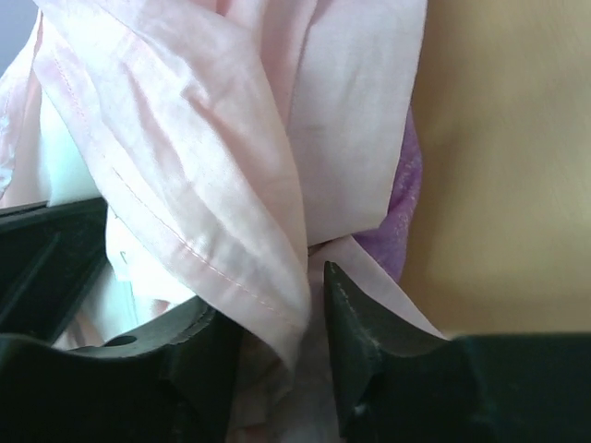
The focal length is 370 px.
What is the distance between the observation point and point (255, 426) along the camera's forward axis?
120 millimetres

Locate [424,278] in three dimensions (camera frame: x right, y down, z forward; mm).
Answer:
(76, 32, 218)

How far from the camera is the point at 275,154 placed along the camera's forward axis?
11.3cm

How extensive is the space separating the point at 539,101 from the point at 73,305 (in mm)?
237

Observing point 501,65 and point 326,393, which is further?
point 501,65

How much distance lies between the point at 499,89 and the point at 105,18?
0.18 meters

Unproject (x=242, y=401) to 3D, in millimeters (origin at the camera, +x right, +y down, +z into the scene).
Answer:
(-18, 59, 120)

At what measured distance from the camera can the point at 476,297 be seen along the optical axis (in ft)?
0.64

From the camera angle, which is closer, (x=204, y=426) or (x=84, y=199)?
(x=204, y=426)

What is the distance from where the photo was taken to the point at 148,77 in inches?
4.30

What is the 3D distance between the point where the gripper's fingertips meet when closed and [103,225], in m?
0.09

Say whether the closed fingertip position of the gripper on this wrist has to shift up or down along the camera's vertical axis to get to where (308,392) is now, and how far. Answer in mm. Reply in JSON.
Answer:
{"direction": "down", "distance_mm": 38}

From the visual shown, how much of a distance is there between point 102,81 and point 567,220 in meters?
0.19

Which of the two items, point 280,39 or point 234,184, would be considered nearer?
point 234,184

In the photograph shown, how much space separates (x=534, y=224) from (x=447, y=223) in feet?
0.14

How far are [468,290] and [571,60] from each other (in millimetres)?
118

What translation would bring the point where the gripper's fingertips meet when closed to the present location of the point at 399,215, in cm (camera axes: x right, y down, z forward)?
(5.2, -2.3, 2.0)

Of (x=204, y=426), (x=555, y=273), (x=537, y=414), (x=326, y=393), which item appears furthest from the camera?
(x=555, y=273)

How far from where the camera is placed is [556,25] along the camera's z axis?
163 millimetres

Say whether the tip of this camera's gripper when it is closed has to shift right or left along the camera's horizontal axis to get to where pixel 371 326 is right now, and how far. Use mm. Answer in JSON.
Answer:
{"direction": "right", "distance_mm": 22}

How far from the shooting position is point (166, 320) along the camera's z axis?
0.09 meters

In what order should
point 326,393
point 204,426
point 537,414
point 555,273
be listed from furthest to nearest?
point 555,273
point 326,393
point 204,426
point 537,414

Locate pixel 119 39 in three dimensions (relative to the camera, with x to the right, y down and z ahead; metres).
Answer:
(-0.056, -0.058, 0.114)

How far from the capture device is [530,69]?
0.17 metres

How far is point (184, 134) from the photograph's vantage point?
104 millimetres

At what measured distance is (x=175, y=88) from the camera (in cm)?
10.6

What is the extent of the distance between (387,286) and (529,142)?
104mm
